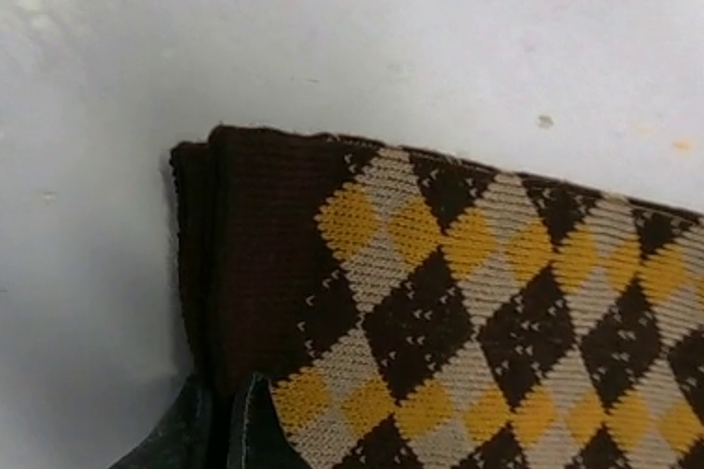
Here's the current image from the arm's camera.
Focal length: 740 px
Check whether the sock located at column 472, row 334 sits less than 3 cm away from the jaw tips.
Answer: Nope.
